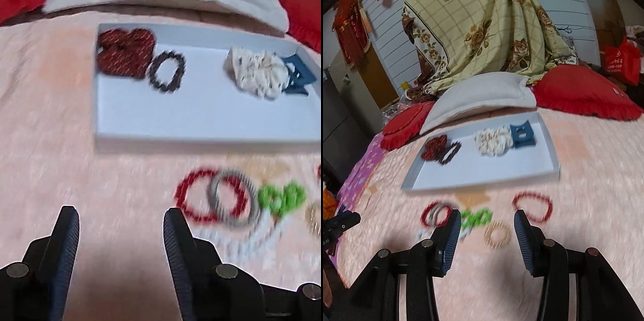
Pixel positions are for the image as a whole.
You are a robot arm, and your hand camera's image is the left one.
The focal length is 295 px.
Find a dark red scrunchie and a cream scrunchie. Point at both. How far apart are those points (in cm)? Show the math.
Dark red scrunchie: at (125, 52), depth ≈ 34.8 cm
Cream scrunchie: at (257, 70), depth ≈ 34.3 cm
Offset in the image plane ≈ 17.2 cm
Depth offset = 34.8 − 34.3 = 0.5 cm
Straight-line distance = √(offset in the image plane² + depth offset²) = √(17.2² + 0.5²) = 17.2 cm
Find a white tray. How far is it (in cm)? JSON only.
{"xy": [219, 125], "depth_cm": 31.2}
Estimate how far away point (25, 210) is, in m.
0.242
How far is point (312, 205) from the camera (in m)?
0.255
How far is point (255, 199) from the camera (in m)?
0.254
